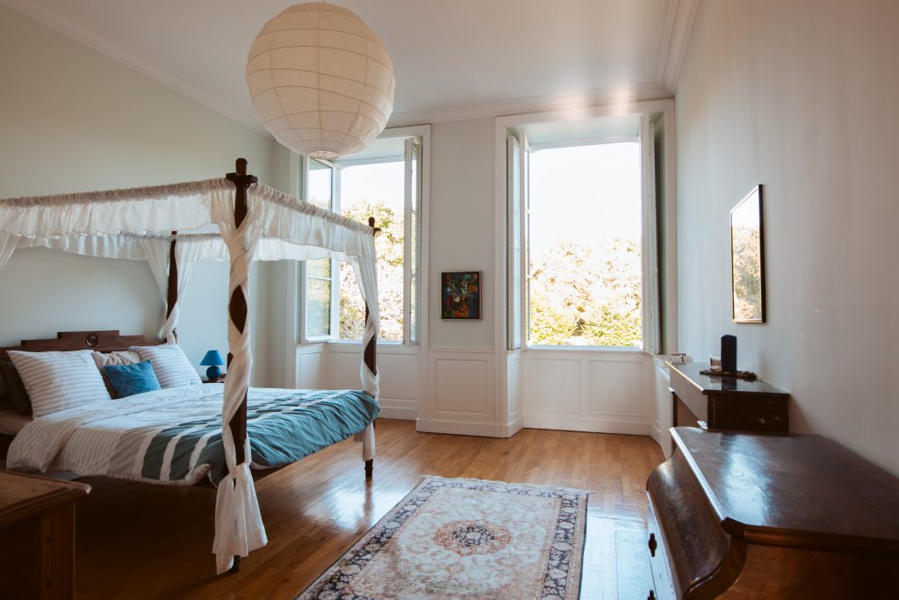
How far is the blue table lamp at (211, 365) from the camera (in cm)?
492.2
